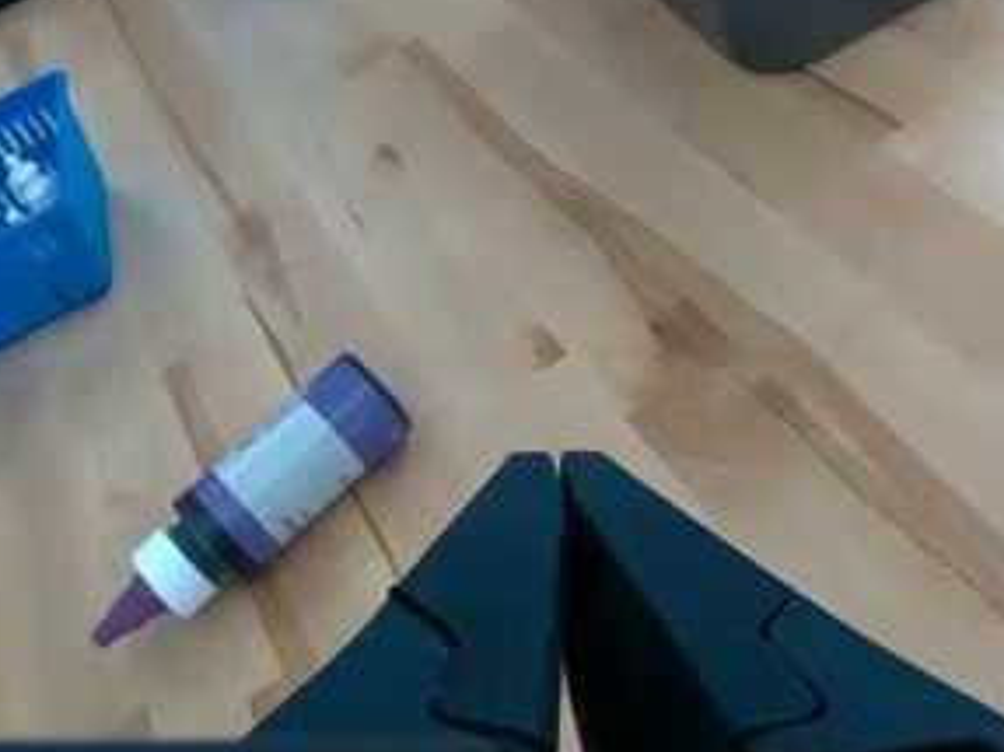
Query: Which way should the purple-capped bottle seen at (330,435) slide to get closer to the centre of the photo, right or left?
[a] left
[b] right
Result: b
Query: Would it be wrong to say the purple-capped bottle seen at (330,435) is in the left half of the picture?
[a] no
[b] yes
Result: a
